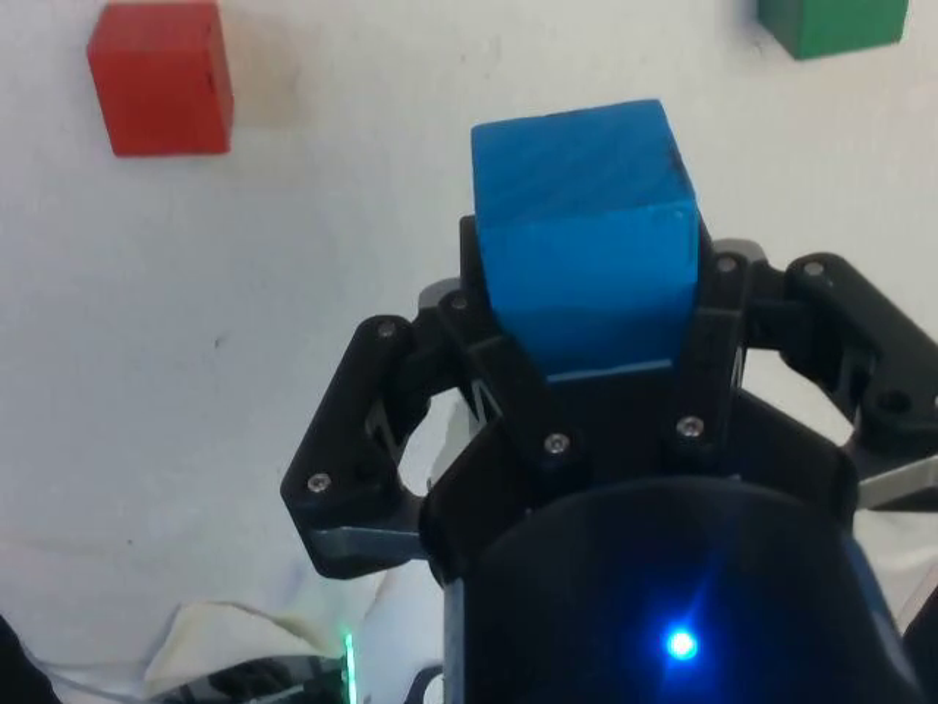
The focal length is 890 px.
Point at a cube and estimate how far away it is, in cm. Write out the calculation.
Pixel: (157, 59)
Opposite edges: (93, 81), (228, 76)
Apparent size = √((228 − 93)² + (81 − 76)²) = 135 px
Real size ≈ 5.7 cm
Distance from the camera = focal length × real size ÷ apparent size = 890 × 5.7 ÷ 135 = 37.6 cm
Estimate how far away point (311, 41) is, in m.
0.420
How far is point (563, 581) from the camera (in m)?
0.113
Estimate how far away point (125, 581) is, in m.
0.691
